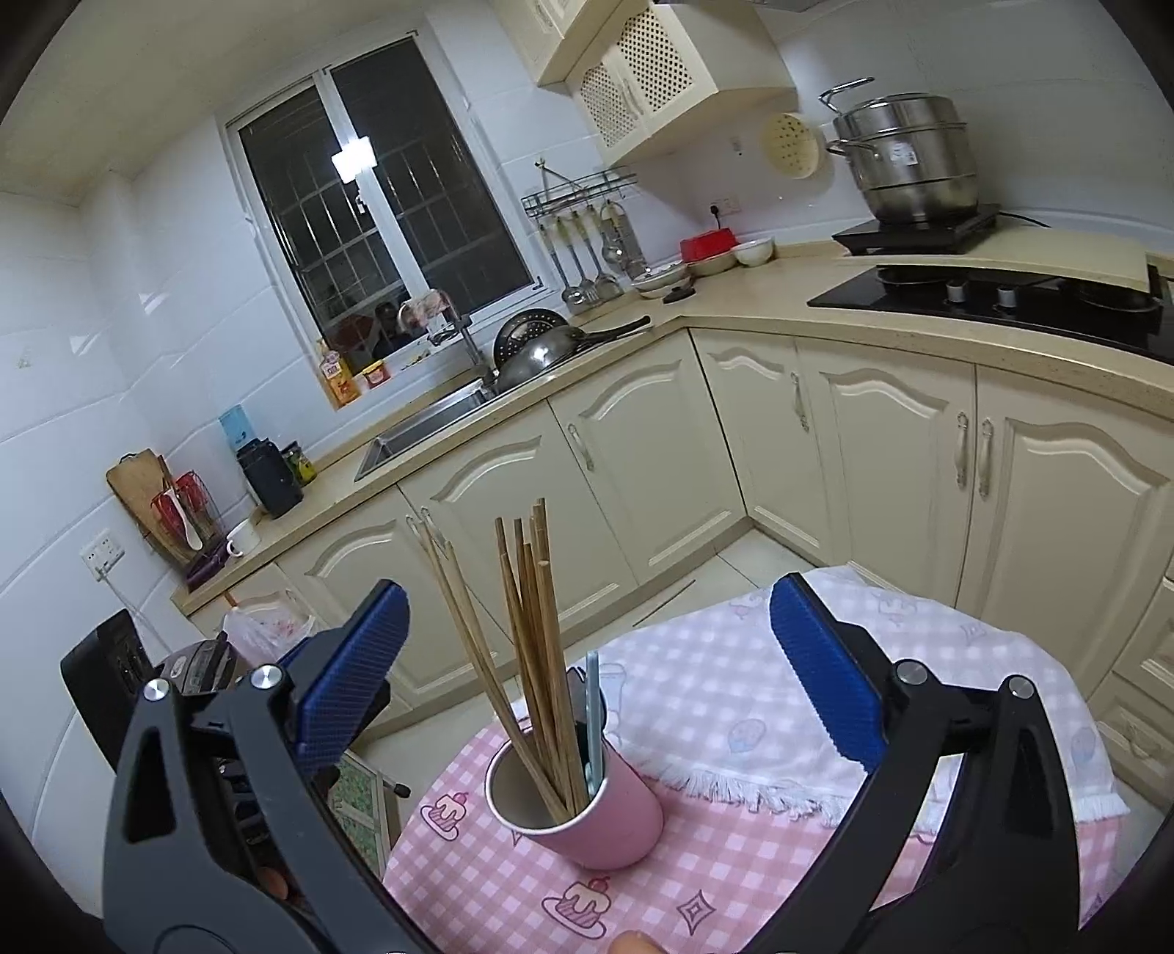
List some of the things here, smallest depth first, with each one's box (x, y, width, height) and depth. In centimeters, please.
- pink cup: [486, 741, 177, 130], 20.3 cm
- wooden chopstick: [531, 498, 57, 316], 21.9 cm
- wooden chopstick: [514, 519, 49, 276], 23.9 cm
- wooden chopstick: [495, 517, 63, 265], 23.9 cm
- wooden chopstick: [522, 542, 50, 267], 24.2 cm
- wooden chopstick: [417, 532, 154, 291], 25.1 cm
- checkered tablecloth: [599, 567, 529, 269], 32.0 cm
- white mug: [227, 519, 34, 39], 98.4 cm
- yellow strainer: [760, 113, 63, 66], 103.2 cm
- metal sink: [354, 381, 142, 100], 137.4 cm
- red box: [680, 227, 58, 36], 151.9 cm

